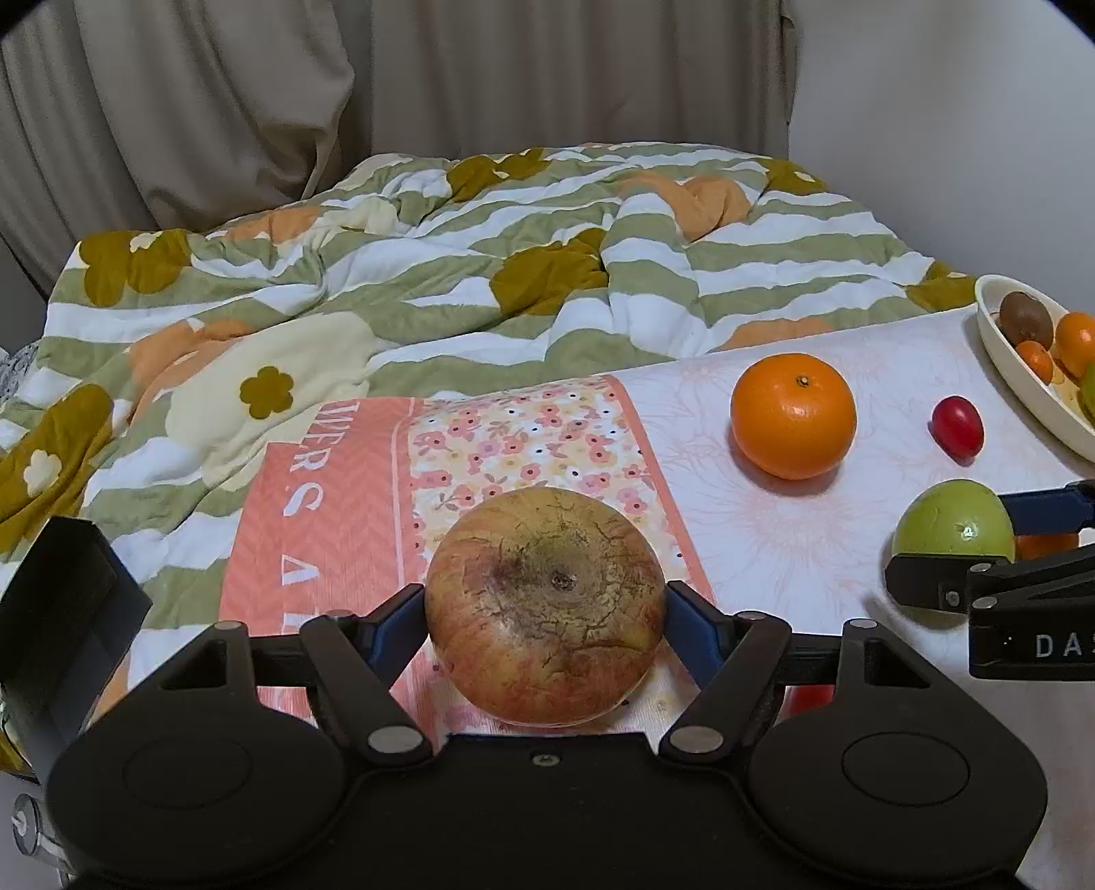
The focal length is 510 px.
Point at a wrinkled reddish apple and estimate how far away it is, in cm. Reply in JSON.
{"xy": [543, 605], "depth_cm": 12.2}
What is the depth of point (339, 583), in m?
0.19
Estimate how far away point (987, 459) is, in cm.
20.9
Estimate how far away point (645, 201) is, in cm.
68.2
